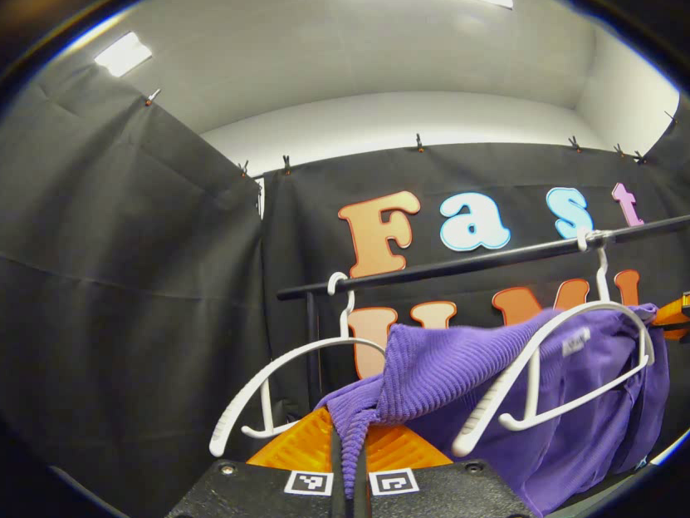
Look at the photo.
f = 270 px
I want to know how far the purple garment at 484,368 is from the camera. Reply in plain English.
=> Estimated at 107 mm.
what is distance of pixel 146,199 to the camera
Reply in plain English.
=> 489 mm, roughly.
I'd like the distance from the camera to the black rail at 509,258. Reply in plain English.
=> The black rail at 509,258 sits about 243 mm away.
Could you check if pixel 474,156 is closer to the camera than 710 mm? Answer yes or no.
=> no
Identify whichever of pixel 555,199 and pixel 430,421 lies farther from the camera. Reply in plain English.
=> Looks like pixel 555,199.
